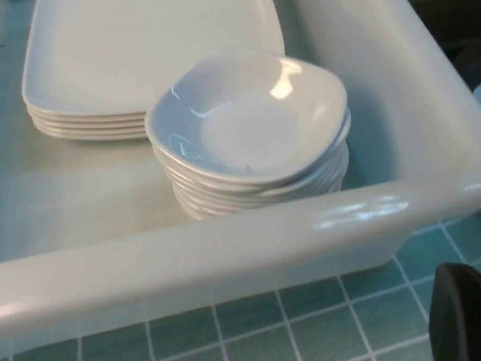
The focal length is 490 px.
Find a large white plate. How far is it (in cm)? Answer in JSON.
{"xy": [125, 30], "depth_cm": 48.4}
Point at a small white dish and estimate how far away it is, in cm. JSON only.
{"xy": [245, 122], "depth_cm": 35.0}
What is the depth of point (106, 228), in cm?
39.9
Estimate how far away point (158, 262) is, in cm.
22.4
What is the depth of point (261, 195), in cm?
30.4
